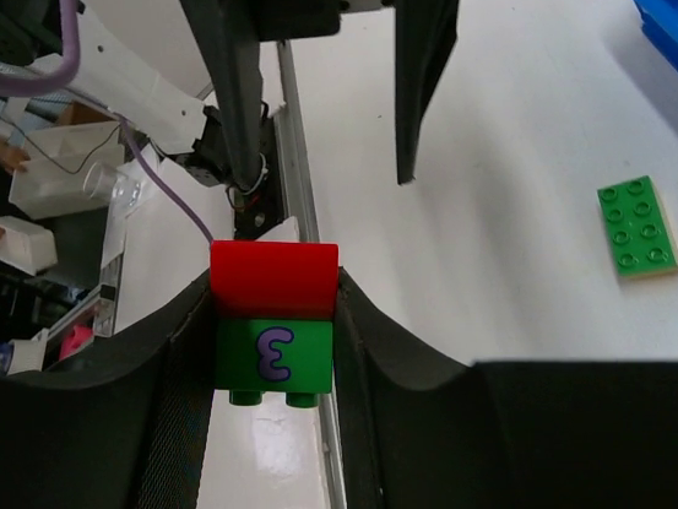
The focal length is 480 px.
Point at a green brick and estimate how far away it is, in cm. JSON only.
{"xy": [640, 242], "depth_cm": 30.6}
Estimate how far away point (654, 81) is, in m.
0.36
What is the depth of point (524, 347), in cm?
36.5
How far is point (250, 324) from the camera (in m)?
0.12
